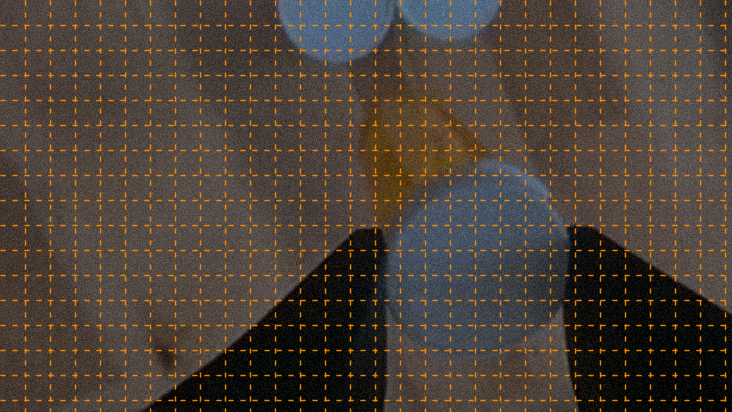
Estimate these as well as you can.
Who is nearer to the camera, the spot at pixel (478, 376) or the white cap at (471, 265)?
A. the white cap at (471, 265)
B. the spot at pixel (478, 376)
A.
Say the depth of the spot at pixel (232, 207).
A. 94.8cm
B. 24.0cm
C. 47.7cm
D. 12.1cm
B.
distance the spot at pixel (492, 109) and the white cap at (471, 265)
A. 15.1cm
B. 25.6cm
A.
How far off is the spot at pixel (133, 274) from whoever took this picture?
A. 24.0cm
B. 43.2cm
A.
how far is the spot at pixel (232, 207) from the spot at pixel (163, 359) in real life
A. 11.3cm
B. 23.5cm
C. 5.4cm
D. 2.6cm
C.
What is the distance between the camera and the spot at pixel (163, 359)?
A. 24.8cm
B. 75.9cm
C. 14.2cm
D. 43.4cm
A.
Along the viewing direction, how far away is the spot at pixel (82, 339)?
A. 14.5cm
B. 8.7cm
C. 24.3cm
C.
